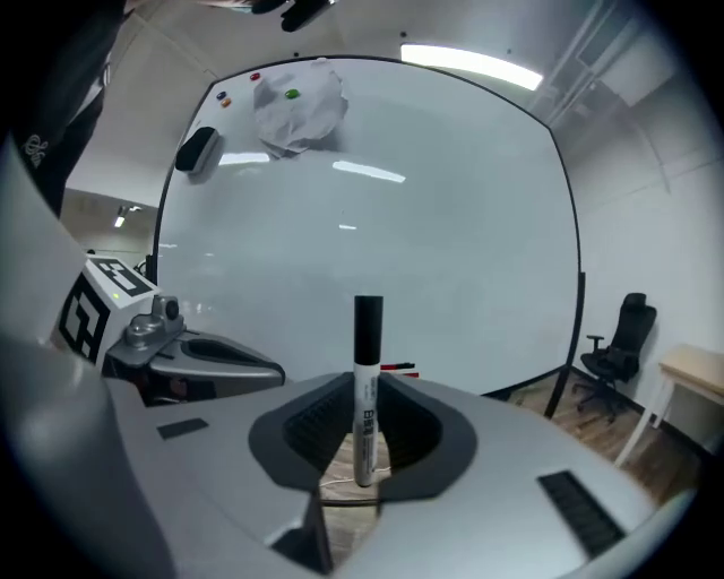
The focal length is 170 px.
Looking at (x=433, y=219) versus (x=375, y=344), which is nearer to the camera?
(x=375, y=344)

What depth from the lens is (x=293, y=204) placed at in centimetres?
26.2

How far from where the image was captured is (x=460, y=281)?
11.45 inches

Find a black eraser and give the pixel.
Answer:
(196, 150)

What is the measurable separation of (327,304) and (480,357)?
32.7 centimetres

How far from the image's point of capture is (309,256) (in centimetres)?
27.0

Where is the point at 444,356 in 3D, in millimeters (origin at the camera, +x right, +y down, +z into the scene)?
(154, 130, 296)

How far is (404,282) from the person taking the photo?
28.3 cm

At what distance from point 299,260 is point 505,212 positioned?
0.434 metres

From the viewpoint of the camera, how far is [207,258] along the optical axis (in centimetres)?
25.4

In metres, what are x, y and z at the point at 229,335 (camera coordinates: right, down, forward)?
(-0.252, 0.087, 0.266)

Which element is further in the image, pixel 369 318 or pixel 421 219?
pixel 421 219

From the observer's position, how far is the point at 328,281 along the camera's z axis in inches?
10.80

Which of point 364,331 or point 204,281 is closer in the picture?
point 364,331

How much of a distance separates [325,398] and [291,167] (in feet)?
1.139

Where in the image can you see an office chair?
(617, 338)

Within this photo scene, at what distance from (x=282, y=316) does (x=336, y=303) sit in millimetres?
96

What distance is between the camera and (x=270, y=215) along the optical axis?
0.260 metres

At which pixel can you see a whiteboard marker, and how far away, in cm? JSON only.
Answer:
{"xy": [365, 389], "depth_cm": 10.2}

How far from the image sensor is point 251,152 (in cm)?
24.7
